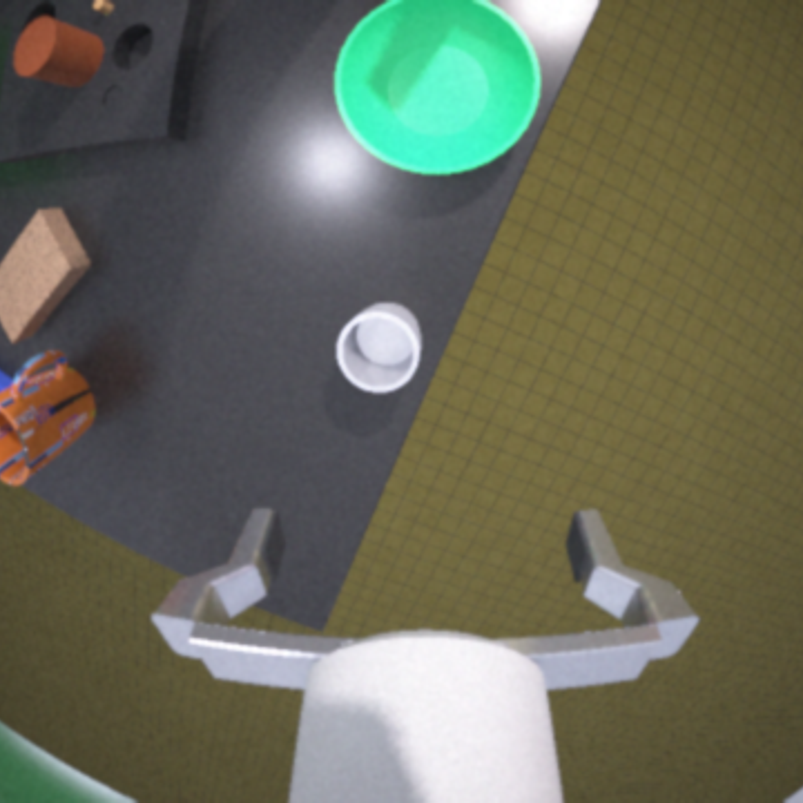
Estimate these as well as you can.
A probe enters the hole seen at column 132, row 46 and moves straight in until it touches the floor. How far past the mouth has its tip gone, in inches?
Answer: around 1.0 in
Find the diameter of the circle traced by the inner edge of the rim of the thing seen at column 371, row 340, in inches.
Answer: around 1.8 in
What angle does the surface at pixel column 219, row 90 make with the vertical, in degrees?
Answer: around 90°
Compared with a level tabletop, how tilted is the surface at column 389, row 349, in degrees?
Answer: around 1°
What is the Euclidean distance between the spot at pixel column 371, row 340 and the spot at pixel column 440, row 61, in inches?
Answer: around 8.1 in
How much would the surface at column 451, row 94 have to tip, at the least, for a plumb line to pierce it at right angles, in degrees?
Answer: around 0°
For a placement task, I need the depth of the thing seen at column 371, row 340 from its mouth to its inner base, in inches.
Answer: around 1.8 in
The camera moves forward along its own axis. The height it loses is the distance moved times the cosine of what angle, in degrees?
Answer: around 21°
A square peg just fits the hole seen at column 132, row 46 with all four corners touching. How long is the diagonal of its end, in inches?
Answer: around 1.5 in
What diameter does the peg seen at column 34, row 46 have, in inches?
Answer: around 1.8 in
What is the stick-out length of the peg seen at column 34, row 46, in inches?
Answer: around 2.3 in
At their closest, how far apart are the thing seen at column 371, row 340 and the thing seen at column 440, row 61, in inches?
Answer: around 3.5 in
